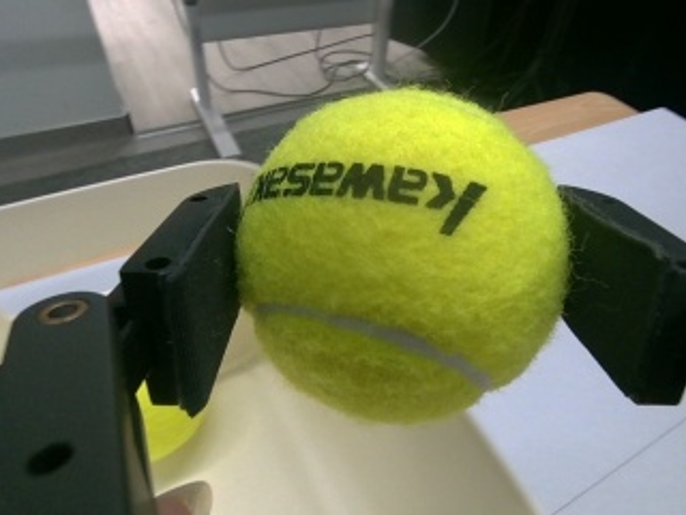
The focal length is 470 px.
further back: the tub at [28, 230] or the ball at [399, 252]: The tub.
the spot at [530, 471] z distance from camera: 267 mm.
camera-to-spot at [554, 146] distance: 530 mm.
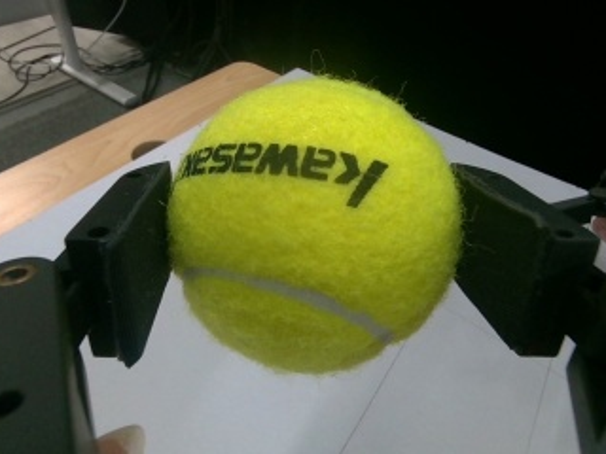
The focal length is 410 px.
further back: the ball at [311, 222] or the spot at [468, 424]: The spot at [468, 424].
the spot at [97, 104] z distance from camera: 1653 mm.
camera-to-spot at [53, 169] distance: 407 mm.
